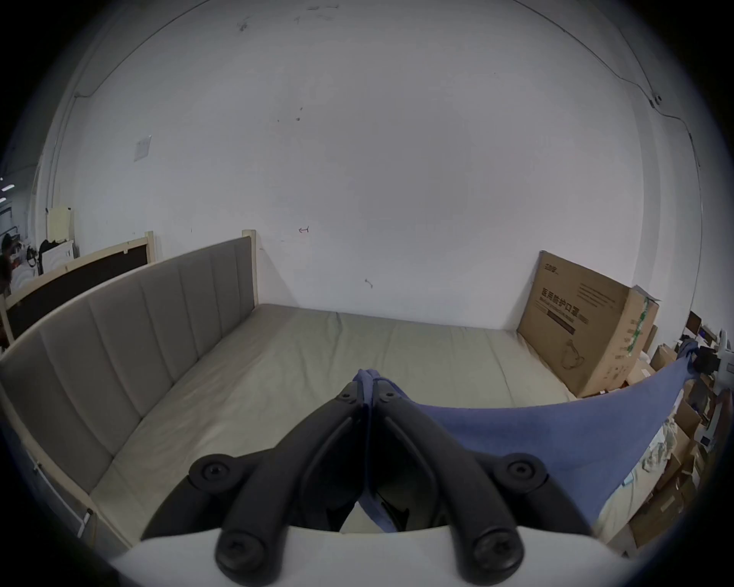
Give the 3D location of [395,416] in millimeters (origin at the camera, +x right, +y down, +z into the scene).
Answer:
(11, 48, 76)

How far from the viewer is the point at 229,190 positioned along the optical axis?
88.1 cm

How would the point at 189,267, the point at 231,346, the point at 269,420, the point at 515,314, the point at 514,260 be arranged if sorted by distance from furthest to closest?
the point at 515,314 > the point at 514,260 > the point at 231,346 > the point at 189,267 > the point at 269,420

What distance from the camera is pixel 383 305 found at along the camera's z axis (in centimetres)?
108.8

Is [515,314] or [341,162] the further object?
[515,314]

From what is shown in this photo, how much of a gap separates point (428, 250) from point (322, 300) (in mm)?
574

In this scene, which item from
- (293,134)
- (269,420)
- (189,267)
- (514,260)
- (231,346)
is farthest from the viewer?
(514,260)

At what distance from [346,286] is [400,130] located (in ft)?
2.580

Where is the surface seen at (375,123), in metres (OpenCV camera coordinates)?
(0.036, -0.769, 0.780)

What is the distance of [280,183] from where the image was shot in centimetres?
88.5

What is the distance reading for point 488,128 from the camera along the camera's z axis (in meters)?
0.745

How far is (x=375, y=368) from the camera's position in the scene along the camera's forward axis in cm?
72.0

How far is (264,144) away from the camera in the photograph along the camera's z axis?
31.76 inches

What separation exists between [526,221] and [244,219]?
1.458 meters

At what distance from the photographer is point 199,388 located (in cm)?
48.7

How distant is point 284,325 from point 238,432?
0.544 meters

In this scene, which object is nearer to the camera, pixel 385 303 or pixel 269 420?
pixel 269 420

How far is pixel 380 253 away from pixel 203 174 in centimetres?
105.7

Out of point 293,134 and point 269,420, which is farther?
point 293,134

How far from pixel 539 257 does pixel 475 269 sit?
433 millimetres

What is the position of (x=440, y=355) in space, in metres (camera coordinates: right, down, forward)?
(0.296, 0.247, 0.825)

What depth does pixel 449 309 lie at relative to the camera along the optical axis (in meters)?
1.085

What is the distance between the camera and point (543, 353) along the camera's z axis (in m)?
0.851
